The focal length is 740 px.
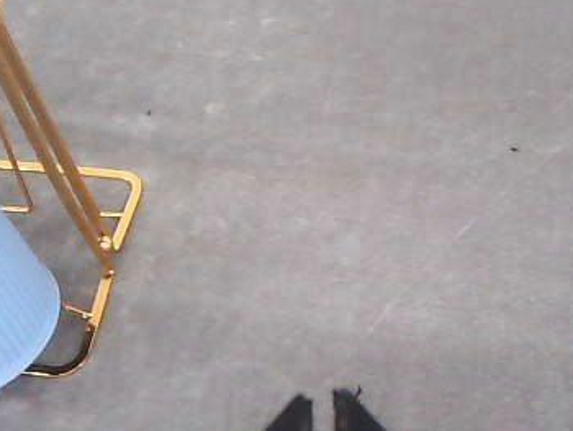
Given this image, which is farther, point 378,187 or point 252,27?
point 252,27

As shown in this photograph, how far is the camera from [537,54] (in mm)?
485

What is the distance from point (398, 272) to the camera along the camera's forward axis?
38.8cm

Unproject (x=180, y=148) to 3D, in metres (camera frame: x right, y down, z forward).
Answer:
(-0.064, -0.040, 0.453)

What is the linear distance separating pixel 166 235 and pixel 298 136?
0.103 metres

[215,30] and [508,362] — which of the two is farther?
[215,30]

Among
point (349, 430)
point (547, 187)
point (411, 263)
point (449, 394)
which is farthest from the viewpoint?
point (547, 187)

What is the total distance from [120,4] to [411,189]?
261mm

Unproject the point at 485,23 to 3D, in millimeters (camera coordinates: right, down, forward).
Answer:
(136, -131, 506)

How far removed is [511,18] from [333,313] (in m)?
0.263

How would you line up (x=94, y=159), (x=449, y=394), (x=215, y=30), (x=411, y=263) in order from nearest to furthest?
(x=449, y=394)
(x=411, y=263)
(x=94, y=159)
(x=215, y=30)

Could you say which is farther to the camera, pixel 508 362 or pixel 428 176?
pixel 428 176

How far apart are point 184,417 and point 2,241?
0.117 meters

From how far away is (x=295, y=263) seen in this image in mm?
396

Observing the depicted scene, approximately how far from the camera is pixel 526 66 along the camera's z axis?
0.479 meters

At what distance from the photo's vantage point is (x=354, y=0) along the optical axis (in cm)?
52.9

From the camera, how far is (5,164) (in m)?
0.449

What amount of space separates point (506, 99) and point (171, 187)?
0.214 meters

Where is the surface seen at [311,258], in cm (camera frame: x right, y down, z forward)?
(1.4, 2.3, 39.7)

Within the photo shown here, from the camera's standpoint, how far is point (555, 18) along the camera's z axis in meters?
0.506

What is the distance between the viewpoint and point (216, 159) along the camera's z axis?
0.445 metres

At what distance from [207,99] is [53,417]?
21.8 cm

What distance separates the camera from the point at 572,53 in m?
0.484
